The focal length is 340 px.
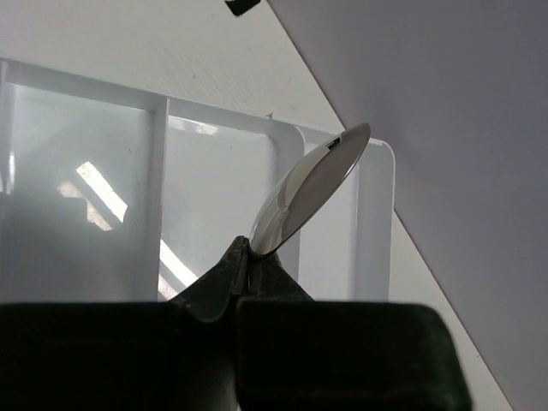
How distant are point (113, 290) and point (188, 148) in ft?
0.353

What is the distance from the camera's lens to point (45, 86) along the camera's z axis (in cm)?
19.0

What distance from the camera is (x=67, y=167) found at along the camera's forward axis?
0.200 metres

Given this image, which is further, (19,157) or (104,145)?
(104,145)

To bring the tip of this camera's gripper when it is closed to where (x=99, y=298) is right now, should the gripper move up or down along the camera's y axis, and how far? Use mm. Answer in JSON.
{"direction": "down", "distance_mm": 39}

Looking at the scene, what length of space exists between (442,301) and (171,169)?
1.215 ft

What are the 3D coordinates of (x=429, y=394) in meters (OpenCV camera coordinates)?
(0.014, 0.016, 0.029)

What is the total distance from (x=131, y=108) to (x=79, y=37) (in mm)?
51

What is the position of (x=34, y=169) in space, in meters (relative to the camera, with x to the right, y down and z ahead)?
(-0.134, -0.023, 0.192)

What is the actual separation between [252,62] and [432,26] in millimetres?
134

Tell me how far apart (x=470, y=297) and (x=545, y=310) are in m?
0.072

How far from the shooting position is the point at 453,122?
0.260 meters

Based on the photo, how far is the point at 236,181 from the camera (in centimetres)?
26.0

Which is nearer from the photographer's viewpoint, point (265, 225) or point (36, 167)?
point (265, 225)

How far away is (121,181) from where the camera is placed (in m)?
0.216

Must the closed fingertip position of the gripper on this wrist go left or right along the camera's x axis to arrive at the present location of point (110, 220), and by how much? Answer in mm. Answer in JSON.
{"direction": "left", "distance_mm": 94}

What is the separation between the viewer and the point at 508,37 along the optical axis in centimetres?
20.0

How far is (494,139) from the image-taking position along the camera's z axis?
248 mm

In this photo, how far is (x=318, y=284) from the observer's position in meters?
0.304

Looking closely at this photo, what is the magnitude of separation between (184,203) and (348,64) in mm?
179

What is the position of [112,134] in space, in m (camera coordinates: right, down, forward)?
(-0.099, -0.048, 0.214)

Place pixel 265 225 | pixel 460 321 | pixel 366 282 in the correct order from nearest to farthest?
pixel 265 225 → pixel 366 282 → pixel 460 321

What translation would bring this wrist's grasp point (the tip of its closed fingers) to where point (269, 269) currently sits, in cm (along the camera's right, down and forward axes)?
(0.6, 0.2, -4.5)

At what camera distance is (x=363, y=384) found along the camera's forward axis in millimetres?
30

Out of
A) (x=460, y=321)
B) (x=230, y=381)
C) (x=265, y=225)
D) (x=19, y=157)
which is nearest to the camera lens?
(x=230, y=381)

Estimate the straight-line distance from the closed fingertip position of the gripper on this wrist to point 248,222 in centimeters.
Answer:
11.6

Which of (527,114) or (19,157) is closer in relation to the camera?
(19,157)
